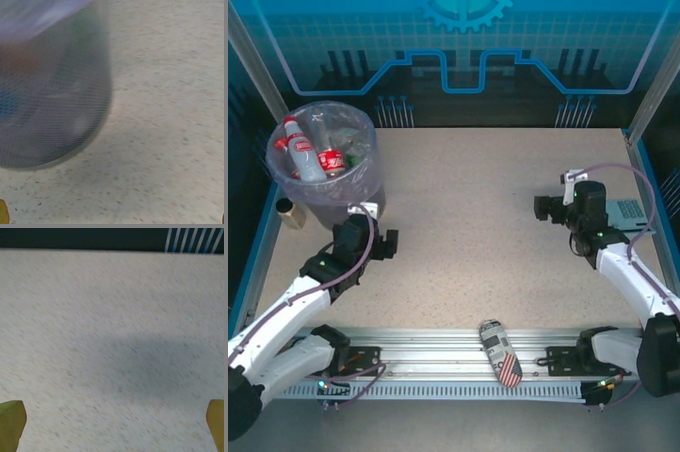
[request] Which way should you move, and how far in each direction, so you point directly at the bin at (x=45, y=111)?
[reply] Left 5.7 centimetres, then up 0.8 centimetres.
